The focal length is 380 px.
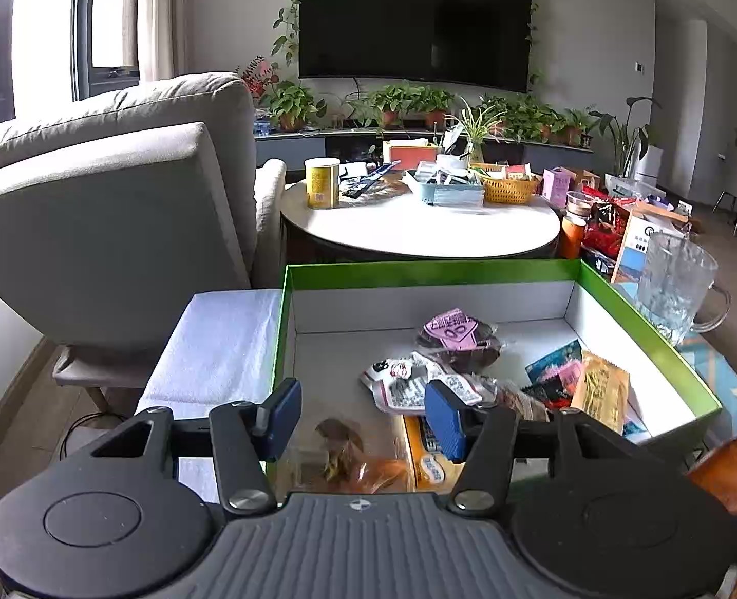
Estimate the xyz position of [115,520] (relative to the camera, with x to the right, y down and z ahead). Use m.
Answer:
(-0.042, 0.037, 0.046)

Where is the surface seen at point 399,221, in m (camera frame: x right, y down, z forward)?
(0.070, -0.177, 0.858)

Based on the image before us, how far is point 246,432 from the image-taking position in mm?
86

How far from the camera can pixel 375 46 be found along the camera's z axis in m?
2.091

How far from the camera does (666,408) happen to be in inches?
8.48

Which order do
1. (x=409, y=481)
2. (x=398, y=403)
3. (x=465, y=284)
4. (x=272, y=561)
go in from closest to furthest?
1. (x=272, y=561)
2. (x=409, y=481)
3. (x=398, y=403)
4. (x=465, y=284)

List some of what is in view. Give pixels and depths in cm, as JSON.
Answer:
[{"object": "round white table", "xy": [412, 225], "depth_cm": 83.4}, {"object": "green box", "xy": [428, 266], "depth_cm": 31.8}, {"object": "orange packet", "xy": [381, 469], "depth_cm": 18.4}, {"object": "grey armchair", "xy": [104, 200], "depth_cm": 40.1}]

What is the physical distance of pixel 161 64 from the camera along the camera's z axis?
1.649 metres

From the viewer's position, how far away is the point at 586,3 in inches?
77.32

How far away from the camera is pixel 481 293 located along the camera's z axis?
0.337m

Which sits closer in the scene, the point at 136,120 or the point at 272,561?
the point at 272,561

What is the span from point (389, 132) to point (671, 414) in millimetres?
2286

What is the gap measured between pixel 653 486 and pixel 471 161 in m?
1.311

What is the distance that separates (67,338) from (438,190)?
970mm

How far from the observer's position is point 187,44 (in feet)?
5.979

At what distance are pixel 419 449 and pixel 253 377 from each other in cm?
15.4

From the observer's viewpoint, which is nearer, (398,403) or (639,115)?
(398,403)

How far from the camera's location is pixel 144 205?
16.77 inches
